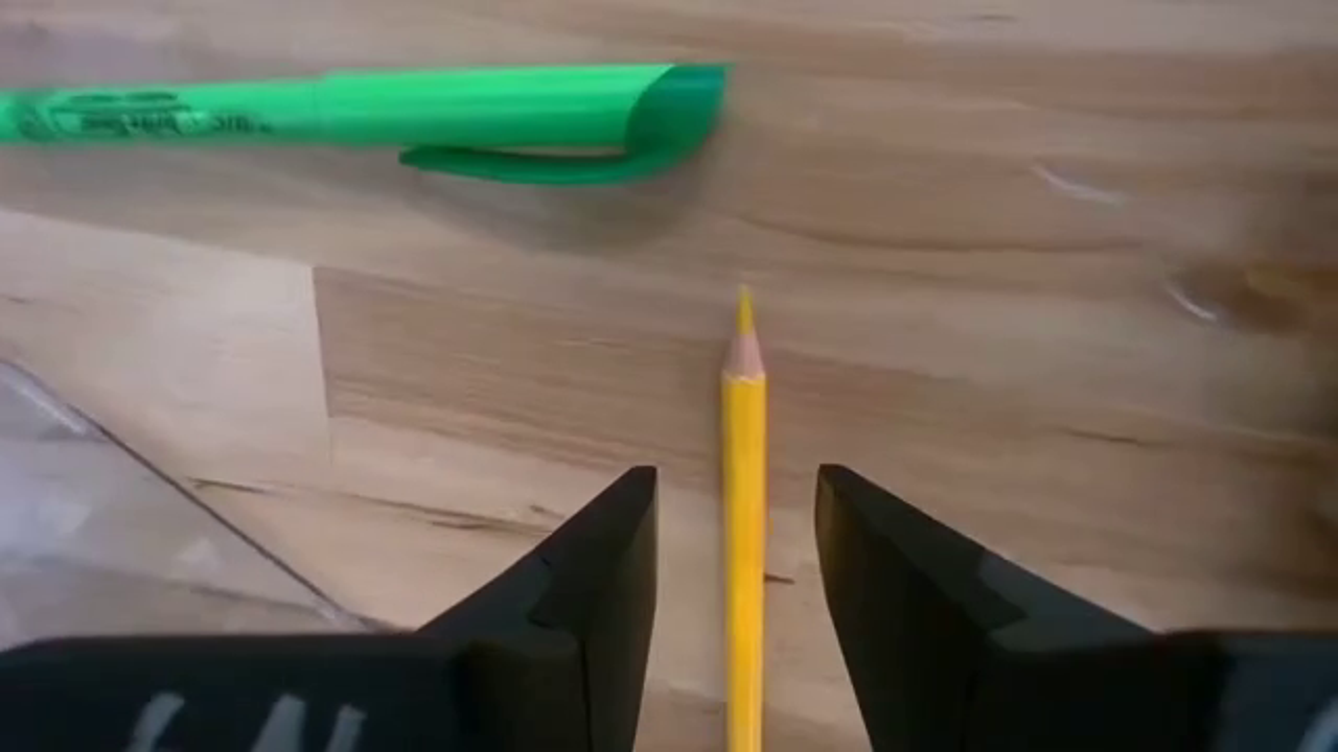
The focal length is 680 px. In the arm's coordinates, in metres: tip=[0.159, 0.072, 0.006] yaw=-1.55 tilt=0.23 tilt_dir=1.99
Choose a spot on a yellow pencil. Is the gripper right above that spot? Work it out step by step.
Yellow pencil: pixel (743, 525)
Where the gripper would land: (759, 433)
Error right in the image ≈ -0.001 m
Error up in the image ≈ -0.021 m
Image right, in the arm's axes = (cos(yaw), sin(yaw)) = (cos(-1.55), sin(-1.55)) = (0.021, -1.000)
Image up, in the arm's axes = (-sin(yaw), cos(yaw)) = (1.000, 0.021)
Move = error right × image right + error up × image up = -0.001 × (0.021, -1.000) + (-0.021) × (1.000, 0.021) = (-0.021, 0.001) m
New position = tip + move = (0.159, 0.072) + (-0.021, 0.001) = (0.138, 0.073) m
Distance to move = √((-0.021)² + 0.001²) = 0.021 m
Lined up (within 0.02 m)? 0.021 ≥ 0.02, so no
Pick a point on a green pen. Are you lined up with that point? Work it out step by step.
Green pen: pixel (379, 109)
Where the gripper would land: (759, 433)
Error right in the image ≈ -0.062 m
Error up in the image ≈ 0.055 m
Image right, in the arm's axes = (cos(yaw), sin(yaw)) = (cos(-1.55), sin(-1.55)) = (0.021, -1.000)
Image up, in the arm's axes = (-sin(yaw), cos(yaw)) = (1.000, 0.021)
Move = error right × image right + error up × image up = -0.062 × (0.021, -1.000) + 0.055 × (1.000, 0.021) = (0.054, 0.063) m
New position = tip + move = (0.159, 0.072) + (0.054, 0.063) = (0.213, 0.135) m
Distance to move = √(0.054² + 0.063²) = 0.083 m
Lined up (within 0.02 m)? 0.083 ≥ 0.02, so no
